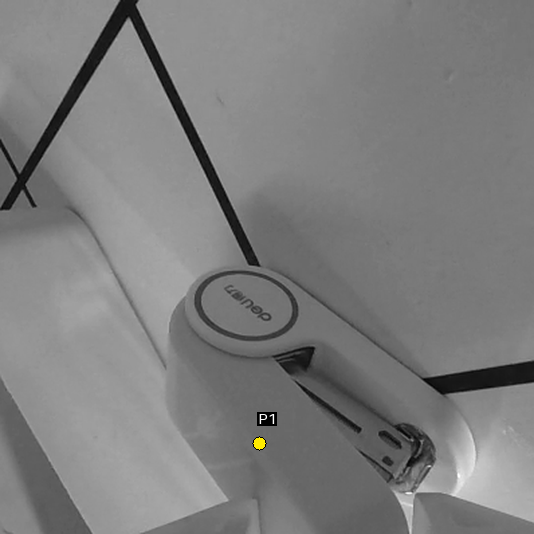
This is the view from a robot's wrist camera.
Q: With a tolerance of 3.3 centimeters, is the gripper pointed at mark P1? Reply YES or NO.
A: YES.
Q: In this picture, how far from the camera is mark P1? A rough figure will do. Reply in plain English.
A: It's about 9 centimeters away.
